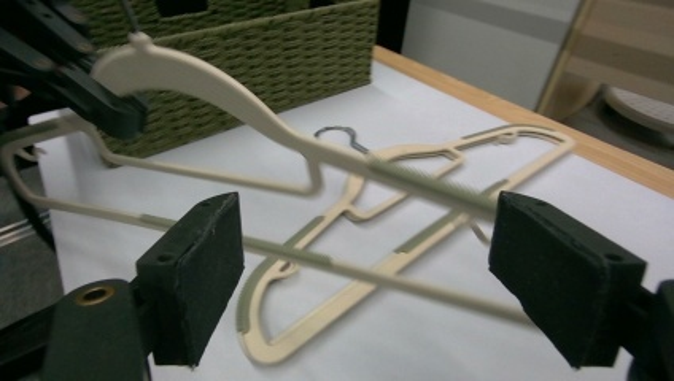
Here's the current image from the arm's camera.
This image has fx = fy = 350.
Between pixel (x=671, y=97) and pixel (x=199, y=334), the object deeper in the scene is pixel (x=671, y=97).
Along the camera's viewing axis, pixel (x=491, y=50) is 1439mm out.
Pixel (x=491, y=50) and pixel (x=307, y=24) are 1291mm apart.
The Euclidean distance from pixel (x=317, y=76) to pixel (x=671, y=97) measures 1272mm.
